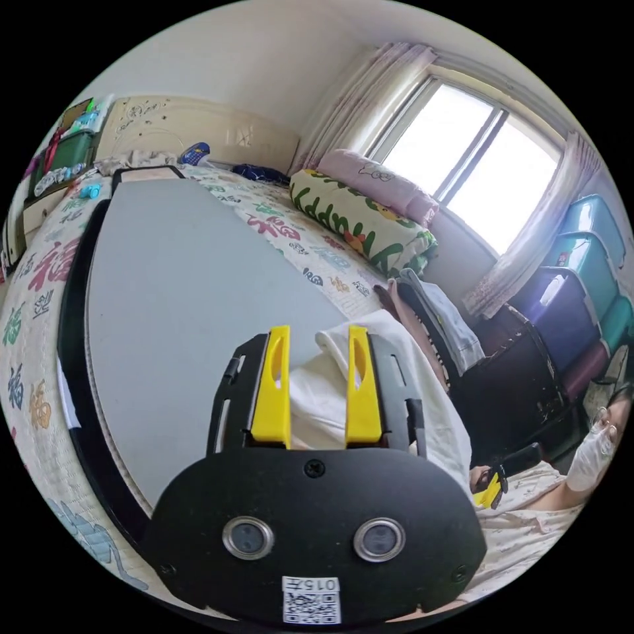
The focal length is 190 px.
Operator: Is point [401, 225] less than 74 cm away from where the picture was taken? Write 1 for yes and 0 for no.
Robot: 0
Operator: Who's closer to the camera, point [164, 284] or point [196, 365]? Reply in plain English.
Robot: Looks like point [196, 365].
Operator: Is it point [477, 374] or point [273, 181] that's farther from the camera? Reply in plain English.
Robot: The farther one is point [273, 181].
